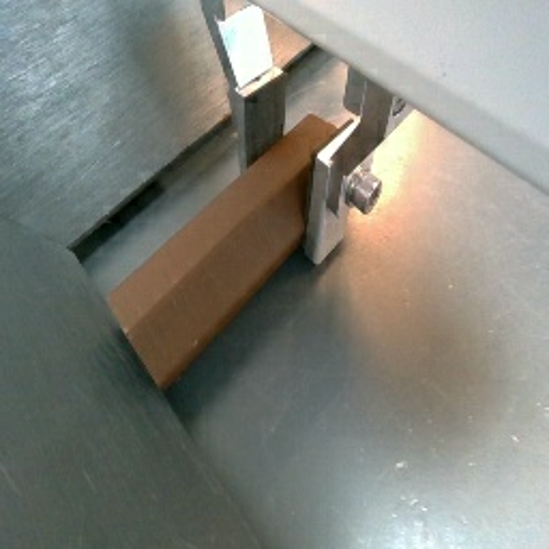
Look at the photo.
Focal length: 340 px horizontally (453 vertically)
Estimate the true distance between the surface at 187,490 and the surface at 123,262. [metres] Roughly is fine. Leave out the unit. 0.09
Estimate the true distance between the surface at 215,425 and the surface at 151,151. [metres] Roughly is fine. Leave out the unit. 0.11
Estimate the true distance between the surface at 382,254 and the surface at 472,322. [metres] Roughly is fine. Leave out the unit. 0.04
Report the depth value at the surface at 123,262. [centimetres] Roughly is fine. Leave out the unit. 15
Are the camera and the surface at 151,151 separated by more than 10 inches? No.
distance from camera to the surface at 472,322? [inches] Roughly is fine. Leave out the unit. 5
